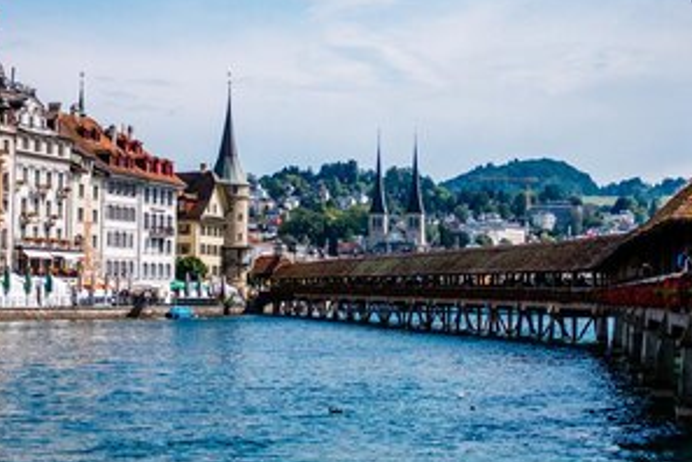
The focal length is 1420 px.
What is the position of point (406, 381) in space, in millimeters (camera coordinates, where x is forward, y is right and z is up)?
(49081, 2064, -5135)

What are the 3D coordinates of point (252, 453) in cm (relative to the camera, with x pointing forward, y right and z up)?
(2827, -184, -439)

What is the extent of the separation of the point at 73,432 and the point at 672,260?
648 inches

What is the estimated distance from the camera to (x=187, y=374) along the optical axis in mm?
50691

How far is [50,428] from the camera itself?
3161 centimetres

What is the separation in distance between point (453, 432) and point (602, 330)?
4299 cm

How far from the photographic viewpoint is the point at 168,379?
47892 millimetres

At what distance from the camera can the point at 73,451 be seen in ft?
91.2

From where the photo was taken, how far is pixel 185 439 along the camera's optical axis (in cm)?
3035

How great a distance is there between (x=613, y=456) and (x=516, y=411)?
31.6ft

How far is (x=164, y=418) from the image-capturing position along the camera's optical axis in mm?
34561

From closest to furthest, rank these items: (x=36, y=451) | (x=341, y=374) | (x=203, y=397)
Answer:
(x=36, y=451) → (x=203, y=397) → (x=341, y=374)

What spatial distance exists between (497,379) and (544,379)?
1.62m

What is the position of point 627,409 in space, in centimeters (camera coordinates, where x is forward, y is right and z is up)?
(3745, 731, -462)

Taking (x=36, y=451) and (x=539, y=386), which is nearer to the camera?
(x=36, y=451)

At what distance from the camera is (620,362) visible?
59.4 meters

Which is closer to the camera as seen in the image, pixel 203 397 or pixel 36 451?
pixel 36 451

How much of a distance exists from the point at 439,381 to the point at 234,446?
2066 cm

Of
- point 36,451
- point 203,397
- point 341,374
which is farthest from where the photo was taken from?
point 341,374

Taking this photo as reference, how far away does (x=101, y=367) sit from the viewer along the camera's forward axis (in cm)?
5265

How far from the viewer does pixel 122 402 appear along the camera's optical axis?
3849cm

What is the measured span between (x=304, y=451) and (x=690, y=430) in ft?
29.1
